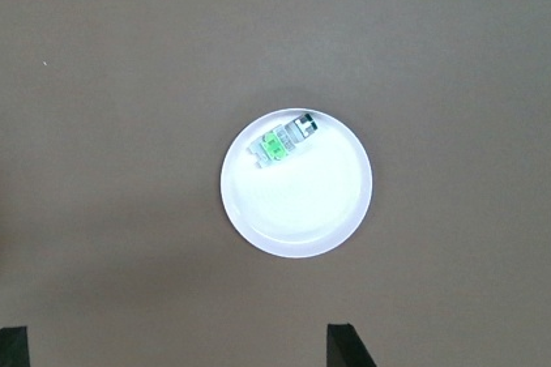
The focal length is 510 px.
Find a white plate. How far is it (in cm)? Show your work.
Position in the image: (297, 208)
Endpoints: (221, 183), (371, 183)
Span in the image = 371 - 221 = 150 px
Real span ~ 18.4 cm
Depth = focal length * real span / span in the image = 510 * 18.4 / 150 = 62.6 cm
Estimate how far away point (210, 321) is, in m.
0.654
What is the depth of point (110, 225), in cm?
65.5
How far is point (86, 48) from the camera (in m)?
0.643
